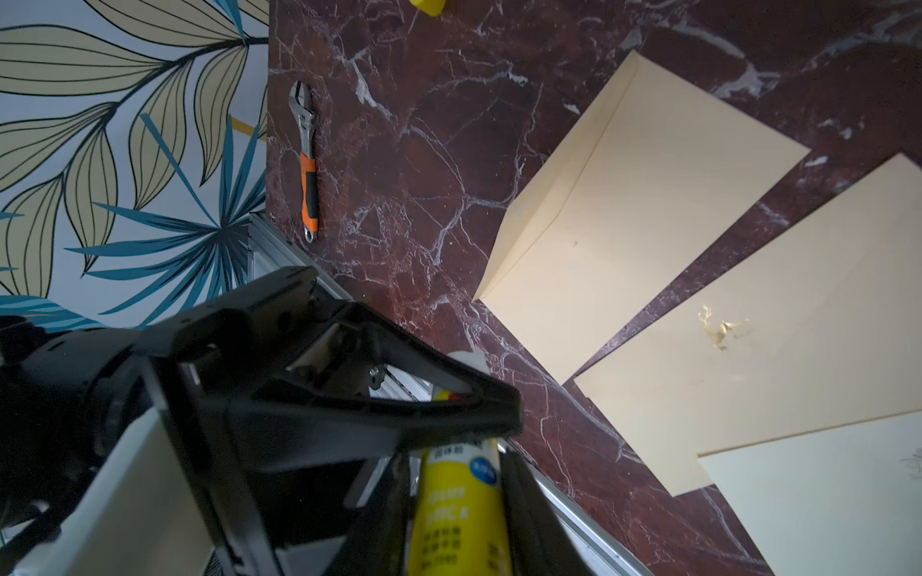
### If the gold deer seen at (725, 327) were pushed to the right in the image, would it end up nearer the photo's centre?
(A) no
(B) yes
(A) no

### If you stood in front of the camera looking at it, would the gold deer be on your left?
(A) no
(B) yes
(B) yes

### If the robot kept only the left half of the image, would the cream envelope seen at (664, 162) still be visible?
(A) yes
(B) no
(B) no

### If a waterline drawn on the image rose steadily from its bottom edge, which of the gold deer or the cream envelope would it reach first?
(A) the gold deer
(B) the cream envelope
(A) the gold deer

### If the camera pans left, does the cream envelope leave the frame earlier or later than whatever is at the centre right now?
(A) later
(B) earlier
(B) earlier

